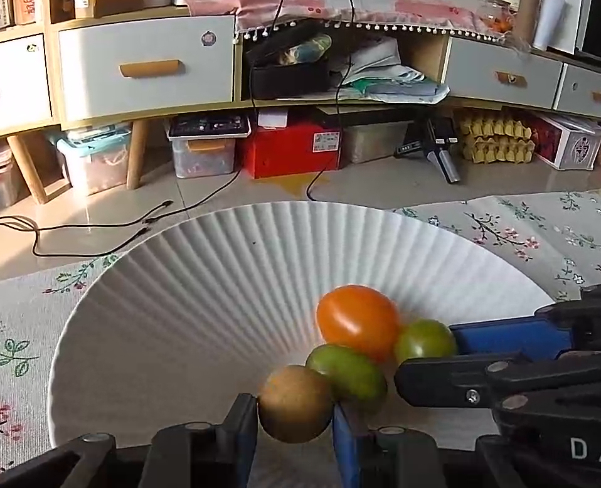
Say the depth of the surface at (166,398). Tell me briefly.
15.1 cm, roughly.

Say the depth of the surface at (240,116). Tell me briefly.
102.0 cm, roughly.

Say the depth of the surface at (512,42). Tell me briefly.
113.8 cm, roughly.

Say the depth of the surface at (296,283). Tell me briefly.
21.6 cm, roughly.

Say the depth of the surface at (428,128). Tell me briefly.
115.7 cm, roughly.

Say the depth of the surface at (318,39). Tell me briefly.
93.4 cm, roughly.

